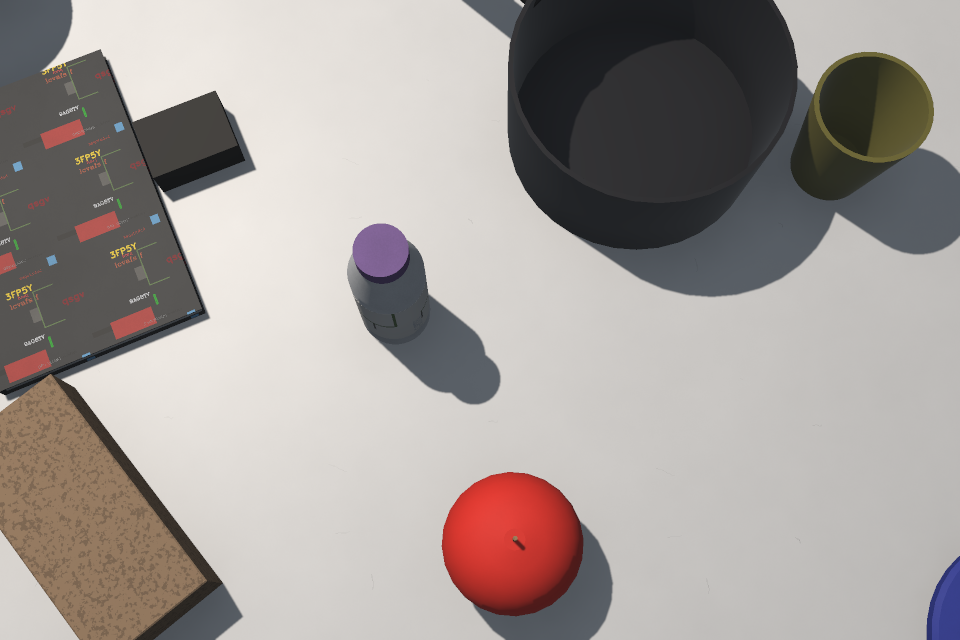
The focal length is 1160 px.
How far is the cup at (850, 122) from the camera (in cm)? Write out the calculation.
Physical span: about 9.8 cm
Opposite edges: (790, 164), (919, 75)
Span in the image = sqrt((919 - 790)^2 + (164 - 75)^2) = 157 px
Distance from the camera = focal length * physical span / span in the image = 1160 * 9.8 / 157 = 72.4 cm
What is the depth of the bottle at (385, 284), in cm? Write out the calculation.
Physical span: about 4.2 cm
Opposite edges: (353, 295), (424, 272)
Span in the image = sqrt((424 - 353)^2 + (295 - 272)^2) = 75 px
Distance from the camera = focal length * physical span / span in the image = 1160 * 4.2 / 75 = 65.0 cm
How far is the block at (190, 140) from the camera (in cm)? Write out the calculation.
Physical span: about 5.7 cm
Opposite edges: (146, 158), (230, 125)
Span in the image = sqrt((230 - 146)^2 + (158 - 125)^2) = 90 px
Distance from the camera = focal length * physical span / span in the image = 1160 * 5.7 / 90 = 73.5 cm
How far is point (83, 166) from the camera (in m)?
0.754
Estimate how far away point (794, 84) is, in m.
0.679
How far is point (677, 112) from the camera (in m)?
0.773
